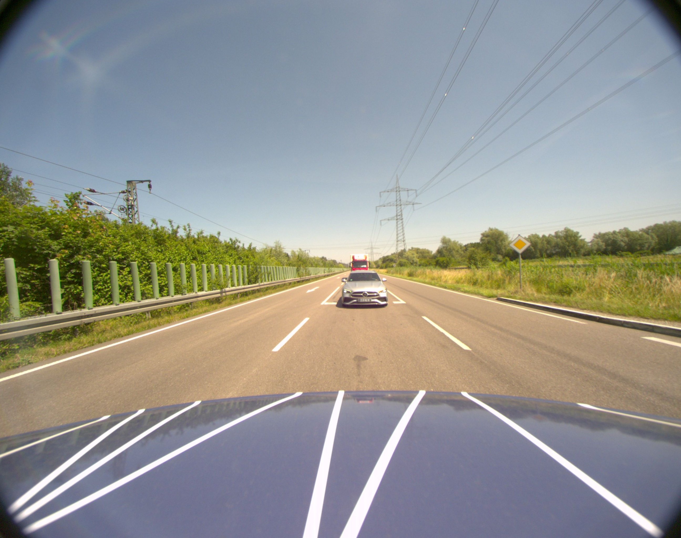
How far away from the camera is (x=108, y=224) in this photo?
35.1ft

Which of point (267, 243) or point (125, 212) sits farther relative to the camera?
point (267, 243)

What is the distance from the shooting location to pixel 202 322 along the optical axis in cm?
797

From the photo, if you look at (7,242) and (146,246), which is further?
(146,246)

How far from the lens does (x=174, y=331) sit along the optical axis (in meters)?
6.88

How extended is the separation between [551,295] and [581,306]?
3802 millimetres

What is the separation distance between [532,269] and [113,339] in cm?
1834

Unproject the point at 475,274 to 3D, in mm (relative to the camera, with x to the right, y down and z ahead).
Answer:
(10533, 251, 18886)

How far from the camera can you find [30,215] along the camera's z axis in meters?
7.58

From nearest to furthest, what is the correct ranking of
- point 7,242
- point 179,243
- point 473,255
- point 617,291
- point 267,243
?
point 7,242, point 617,291, point 179,243, point 267,243, point 473,255

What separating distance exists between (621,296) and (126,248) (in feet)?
63.4

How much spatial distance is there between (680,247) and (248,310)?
114069mm

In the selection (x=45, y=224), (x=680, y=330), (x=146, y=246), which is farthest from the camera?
(x=146, y=246)

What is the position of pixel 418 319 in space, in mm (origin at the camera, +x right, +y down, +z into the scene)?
(2397, 1500, 7495)

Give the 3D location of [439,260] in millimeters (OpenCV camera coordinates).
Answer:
(19660, -2225, 48094)

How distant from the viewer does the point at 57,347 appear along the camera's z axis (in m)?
5.47

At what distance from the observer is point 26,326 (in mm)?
4684

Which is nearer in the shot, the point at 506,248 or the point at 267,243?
the point at 506,248

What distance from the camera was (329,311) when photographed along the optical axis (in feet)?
30.3

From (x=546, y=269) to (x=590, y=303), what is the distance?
388cm

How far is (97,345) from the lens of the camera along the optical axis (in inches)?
220

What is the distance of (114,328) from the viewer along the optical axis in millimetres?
6954

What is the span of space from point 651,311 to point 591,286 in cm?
269
